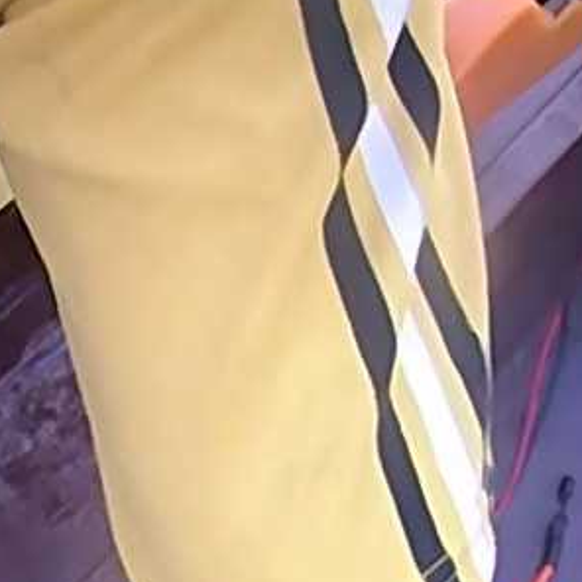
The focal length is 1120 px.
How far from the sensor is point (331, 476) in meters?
0.222

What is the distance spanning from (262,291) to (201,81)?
40 millimetres

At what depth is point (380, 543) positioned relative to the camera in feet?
0.769

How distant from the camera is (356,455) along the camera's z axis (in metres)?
0.223

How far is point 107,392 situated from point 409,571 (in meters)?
0.075

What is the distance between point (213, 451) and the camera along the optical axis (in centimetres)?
22.3

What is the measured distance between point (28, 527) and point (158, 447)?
195 mm

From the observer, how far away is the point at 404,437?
23.6 centimetres

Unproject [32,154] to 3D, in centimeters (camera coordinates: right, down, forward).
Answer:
(-5.0, -2.6, 21.8)

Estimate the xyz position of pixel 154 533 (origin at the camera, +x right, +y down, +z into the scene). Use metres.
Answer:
(-0.029, 0.052, 0.245)

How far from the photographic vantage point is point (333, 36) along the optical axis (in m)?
0.201

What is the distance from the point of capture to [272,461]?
0.726 ft

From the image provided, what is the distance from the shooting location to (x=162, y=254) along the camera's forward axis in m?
0.212

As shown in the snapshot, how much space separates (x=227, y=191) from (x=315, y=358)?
0.120 feet

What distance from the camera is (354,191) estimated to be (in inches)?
8.51

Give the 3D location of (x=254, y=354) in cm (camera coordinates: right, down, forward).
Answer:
(-0.7, 1.2, 21.5)
